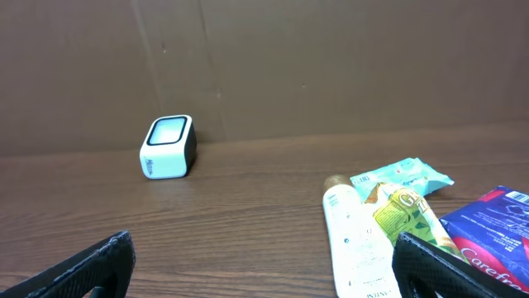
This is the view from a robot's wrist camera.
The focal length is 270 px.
Looking down the gripper's axis, the fingertips are behind the pale green packet at x=408, y=173 by 274 millimetres.
I need to move sideways to line up with the pale green packet at x=408, y=173, and the move is 216 millimetres right.
